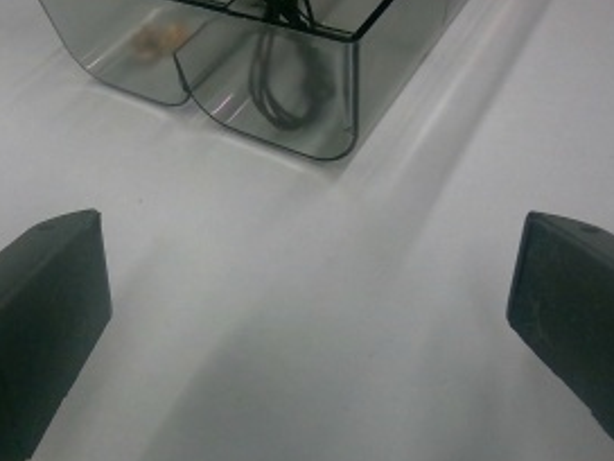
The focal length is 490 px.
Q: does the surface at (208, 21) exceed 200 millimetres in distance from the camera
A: no
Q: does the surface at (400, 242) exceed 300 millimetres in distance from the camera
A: no
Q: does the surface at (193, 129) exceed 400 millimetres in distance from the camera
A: no
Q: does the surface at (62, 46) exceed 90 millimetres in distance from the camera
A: yes
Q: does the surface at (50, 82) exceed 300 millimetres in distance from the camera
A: no
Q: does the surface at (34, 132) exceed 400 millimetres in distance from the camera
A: no
